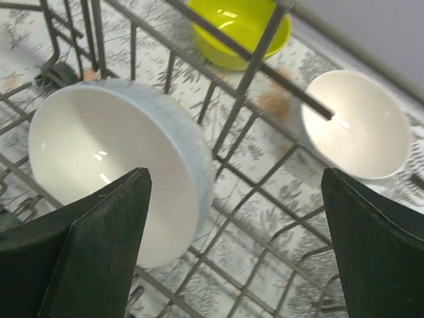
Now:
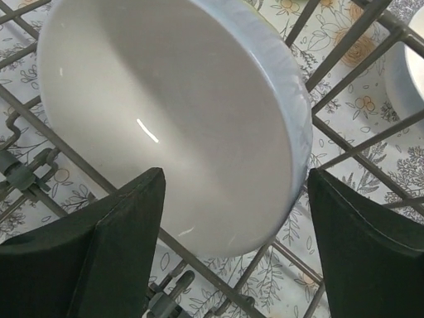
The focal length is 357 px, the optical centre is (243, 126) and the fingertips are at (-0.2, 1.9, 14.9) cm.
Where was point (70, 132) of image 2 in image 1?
[50, 183]
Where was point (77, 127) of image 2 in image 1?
[57, 180]
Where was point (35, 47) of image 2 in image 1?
[20, 123]
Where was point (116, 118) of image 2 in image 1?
[84, 173]
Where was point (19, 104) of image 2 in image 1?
[11, 164]
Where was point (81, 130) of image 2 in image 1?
[60, 182]
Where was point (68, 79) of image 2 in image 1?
[49, 150]
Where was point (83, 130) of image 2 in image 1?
[61, 182]
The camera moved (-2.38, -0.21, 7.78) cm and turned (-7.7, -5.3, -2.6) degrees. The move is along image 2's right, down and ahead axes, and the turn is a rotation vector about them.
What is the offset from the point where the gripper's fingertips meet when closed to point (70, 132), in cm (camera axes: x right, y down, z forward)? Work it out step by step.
Same point in image 1: (50, 183)
Lens distortion: small
Corrected for the turn = (50, 183) rotated by (7.7, 5.3, 2.6) degrees = (91, 126)
Disparity in x = 91 - 70 = 21 px
Pixels from centre = 91 - 243 = -152 px
Depth = (focal length * move right - pixels from centre * move ahead) / disparity = (357 * (-2.38) - (-152) * 7.78) / 21 = (-849.66 - (-1182.56)) / 21 = 332.9 / 21 = 15.9 cm
Right of the camera = (x - centre x) * depth / focal length = (70 - 243) * 15.9 / 357 = -7.7 cm
Down from the camera = (y - centre y) * depth / focal length = (132 - 126) * 15.9 / 357 = 0.3 cm
Offset = (right, down, depth) - fingertips = (-7.7, 0.3, 15.9) - (-0.2, 1.9, 14.9) = (-7.5, -1.6, 1.0) cm
Between the fingers? no
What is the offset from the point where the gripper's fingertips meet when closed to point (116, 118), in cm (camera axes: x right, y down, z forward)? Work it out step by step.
Same point in image 1: (84, 173)
Lens distortion: small
Corrected for the turn = (84, 173) rotated by (7.7, 5.3, 2.6) degrees = (122, 118)
Disparity in x = 122 - 116 = 6 px, too small to triangulate
Depth by eye ~ 16.7 cm
Right of the camera = (x - centre x) * depth / focal length = (116 - 243) * 16.7 / 357 = -5.9 cm
Down from the camera = (y - centre y) * depth / focal length = (118 - 126) * 16.7 / 357 = -0.4 cm
Offset = (right, down, depth) - fingertips = (-5.9, -0.4, 16.7) - (-0.2, 1.9, 14.9) = (-5.7, -2.3, 1.8) cm
Between the fingers? no
